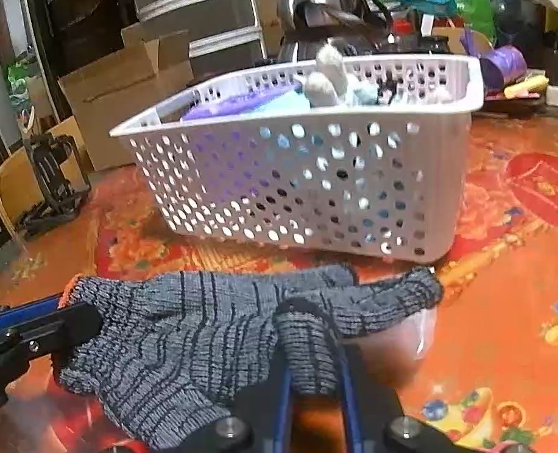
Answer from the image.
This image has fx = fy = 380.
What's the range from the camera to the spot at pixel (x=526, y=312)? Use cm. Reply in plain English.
Looking through the camera, the spot at pixel (x=526, y=312) is about 19.5 cm away.

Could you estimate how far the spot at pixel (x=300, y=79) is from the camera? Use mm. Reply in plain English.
Along the camera's viewing axis, the spot at pixel (x=300, y=79) is 403 mm out.

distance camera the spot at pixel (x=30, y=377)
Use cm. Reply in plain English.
The camera sees the spot at pixel (x=30, y=377) at a depth of 24.4 cm.

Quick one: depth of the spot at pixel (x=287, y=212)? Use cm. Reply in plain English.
The z-distance from the camera to the spot at pixel (x=287, y=212) is 26.6 cm.

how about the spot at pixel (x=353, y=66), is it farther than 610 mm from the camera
nope

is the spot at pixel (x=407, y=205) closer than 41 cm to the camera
yep

